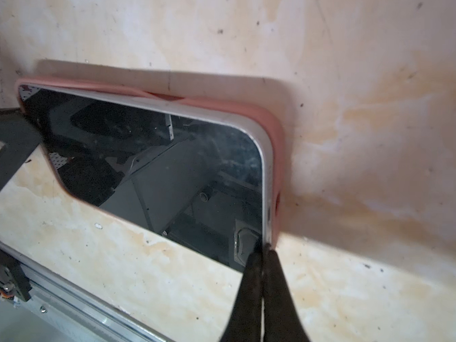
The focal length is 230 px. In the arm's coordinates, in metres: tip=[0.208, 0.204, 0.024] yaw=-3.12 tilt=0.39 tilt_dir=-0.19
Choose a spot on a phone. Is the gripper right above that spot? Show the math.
Phone: at (175, 163)
Spot straight below the gripper: (274, 237)
Error right in the image ≈ -0.039 m
Error up in the image ≈ 0.039 m
Image right, in the arm's axes = (cos(yaw), sin(yaw)) = (cos(-3.12), sin(-3.12)) = (-1.000, -0.022)
Image up, in the arm's axes = (-sin(yaw), cos(yaw)) = (0.022, -1.000)
Move = error right × image right + error up × image up = -0.039 × (-1.000, -0.022) + 0.039 × (0.022, -1.000) = (0.040, -0.038) m
Goal = tip + move = (0.208, 0.204) + (0.040, -0.038) = (0.248, 0.166) m
Distance to move = √(0.040² + (-0.038)²) = 0.055 m
Lined up (within 0.02 m)? 0.055 ≥ 0.02, so no
